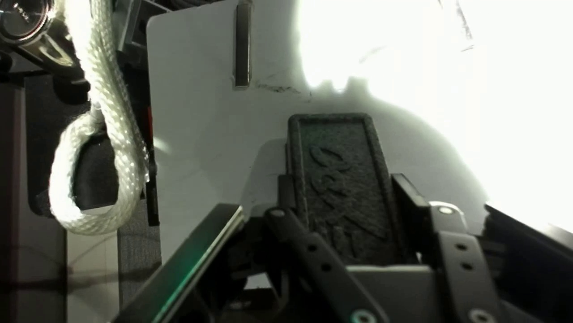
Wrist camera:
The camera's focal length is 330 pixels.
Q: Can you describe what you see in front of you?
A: A dark oblong block with raised markings sits between my gripper's fingers, in front of a pale flat panel. A bright glare covers the upper right of the panel. On the left there is a thick looped rope, with a shiny metallic object above it.
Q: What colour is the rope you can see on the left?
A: The rope is white or cream.
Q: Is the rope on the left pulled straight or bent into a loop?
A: Bent into a loop.
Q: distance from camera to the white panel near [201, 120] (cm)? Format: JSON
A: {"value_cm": 23.2}
